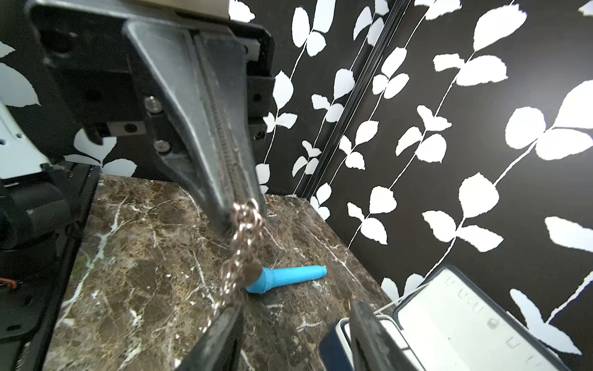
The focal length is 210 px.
Seen from the wrist camera, the blue handheld microphone at <286, 279> is offset from the fingertips by 1.9cm left.
Only counting the approach direction, the blue handheld microphone at <286, 279> is forward of the fingertip plane by 26.5cm.
